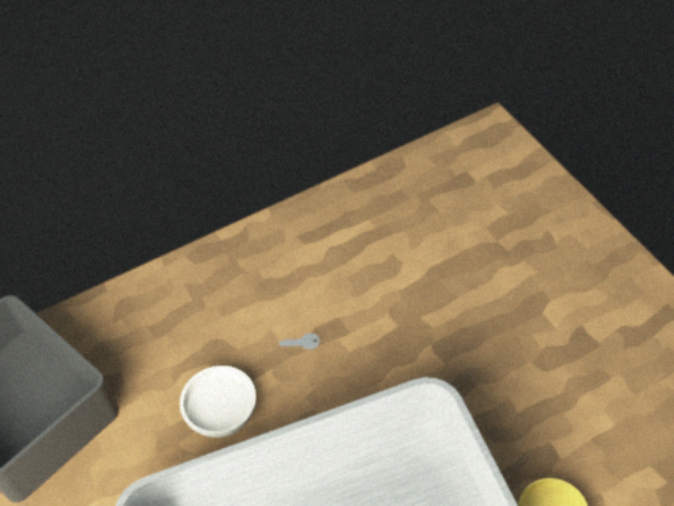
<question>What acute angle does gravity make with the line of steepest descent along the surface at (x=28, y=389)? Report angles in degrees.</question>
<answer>Approx. 90°</answer>
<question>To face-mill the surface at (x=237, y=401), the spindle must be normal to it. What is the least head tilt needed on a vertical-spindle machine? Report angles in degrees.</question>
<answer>Approx. 0°</answer>
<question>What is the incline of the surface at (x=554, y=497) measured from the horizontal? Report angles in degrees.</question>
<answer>Approx. 0°</answer>
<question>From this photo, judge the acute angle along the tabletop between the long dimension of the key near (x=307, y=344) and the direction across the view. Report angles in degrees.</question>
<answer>Approx. 2°</answer>
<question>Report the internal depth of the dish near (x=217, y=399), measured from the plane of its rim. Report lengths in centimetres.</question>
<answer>Approx. 1.1 cm</answer>
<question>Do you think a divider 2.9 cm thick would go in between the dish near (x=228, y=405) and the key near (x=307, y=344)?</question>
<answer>Yes</answer>
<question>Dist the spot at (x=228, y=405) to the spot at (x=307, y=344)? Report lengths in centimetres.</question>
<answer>Approx. 10.0 cm</answer>
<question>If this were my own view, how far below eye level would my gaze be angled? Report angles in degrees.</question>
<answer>Approx. 53°</answer>
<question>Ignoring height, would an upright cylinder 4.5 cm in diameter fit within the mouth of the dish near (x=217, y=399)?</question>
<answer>Yes</answer>
